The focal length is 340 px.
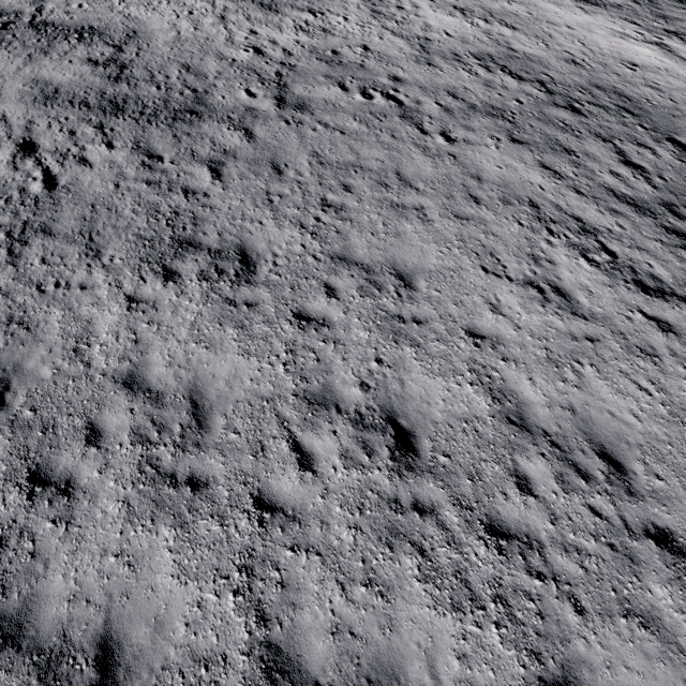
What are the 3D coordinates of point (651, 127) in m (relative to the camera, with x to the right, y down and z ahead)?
(11.86, -8.31, 13.20)

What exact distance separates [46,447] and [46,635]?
3.00m

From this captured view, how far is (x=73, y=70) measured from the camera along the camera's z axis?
1388 cm

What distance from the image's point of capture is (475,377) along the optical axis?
7566 millimetres

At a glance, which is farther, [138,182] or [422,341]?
[138,182]

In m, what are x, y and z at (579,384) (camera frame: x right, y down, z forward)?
(5.22, 0.91, 7.57)

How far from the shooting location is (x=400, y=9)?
1845 cm

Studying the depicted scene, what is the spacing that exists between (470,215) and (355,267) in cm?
408

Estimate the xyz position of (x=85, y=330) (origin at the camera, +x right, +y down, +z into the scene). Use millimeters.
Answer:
(-5886, -281, 7832)

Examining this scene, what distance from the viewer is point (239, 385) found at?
729 centimetres

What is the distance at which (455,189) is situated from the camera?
10.9 metres

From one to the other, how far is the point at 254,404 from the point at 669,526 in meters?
7.99

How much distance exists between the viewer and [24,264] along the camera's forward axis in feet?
28.7

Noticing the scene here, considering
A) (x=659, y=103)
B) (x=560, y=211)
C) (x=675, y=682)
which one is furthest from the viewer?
(x=659, y=103)

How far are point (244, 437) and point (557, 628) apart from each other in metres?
6.02

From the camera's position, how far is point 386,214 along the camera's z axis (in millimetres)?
10156

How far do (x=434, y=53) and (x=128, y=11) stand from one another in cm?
1529

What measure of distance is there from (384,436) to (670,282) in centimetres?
900

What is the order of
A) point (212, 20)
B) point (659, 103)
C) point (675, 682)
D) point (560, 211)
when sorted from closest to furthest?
1. point (675, 682)
2. point (560, 211)
3. point (659, 103)
4. point (212, 20)

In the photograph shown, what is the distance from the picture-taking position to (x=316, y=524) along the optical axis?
5980 millimetres

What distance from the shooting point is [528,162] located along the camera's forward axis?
11750mm

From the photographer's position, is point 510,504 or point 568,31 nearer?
point 510,504
